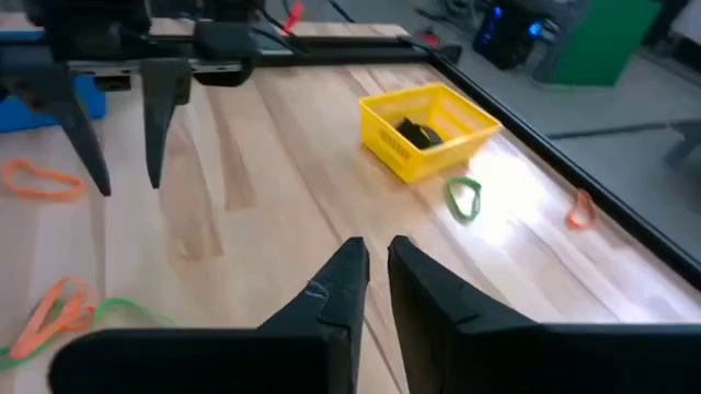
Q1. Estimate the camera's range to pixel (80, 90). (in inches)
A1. 14.2 in

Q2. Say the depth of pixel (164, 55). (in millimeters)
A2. 230 mm

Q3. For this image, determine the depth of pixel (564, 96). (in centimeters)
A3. 289.9 cm

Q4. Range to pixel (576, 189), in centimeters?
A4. 47.4 cm

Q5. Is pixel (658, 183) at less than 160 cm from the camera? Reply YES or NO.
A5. NO

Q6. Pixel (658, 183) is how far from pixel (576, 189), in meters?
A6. 2.404 m

